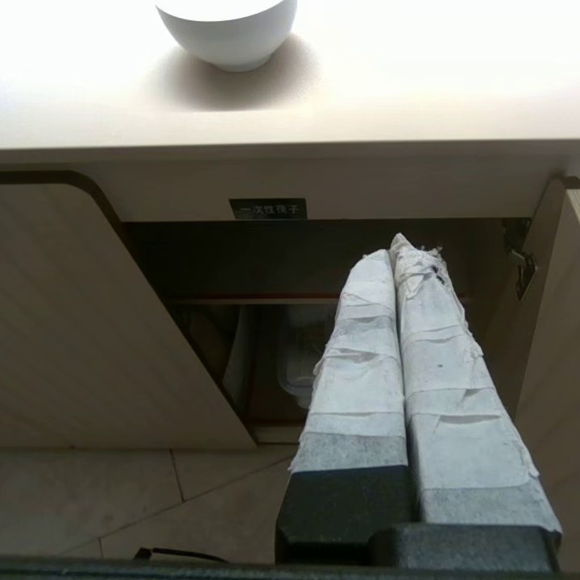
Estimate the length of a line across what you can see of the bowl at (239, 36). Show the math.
True size ≈ 8.6 cm
Opposite edges: (172, 36), (287, 36)
Size in pixels = 287 - 172 = 115 px
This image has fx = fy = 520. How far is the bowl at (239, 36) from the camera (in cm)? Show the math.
Distance = focal length × true size / size in pixels = 520 × 8.6 / 115 = 38.9 cm
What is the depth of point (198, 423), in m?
0.983
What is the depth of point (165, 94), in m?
0.420
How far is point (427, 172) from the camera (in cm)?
41.7
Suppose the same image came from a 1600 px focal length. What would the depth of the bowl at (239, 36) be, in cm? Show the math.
Distance = focal length × true size / size in pixels = 1600 × 8.6 / 115 = 119.7 cm
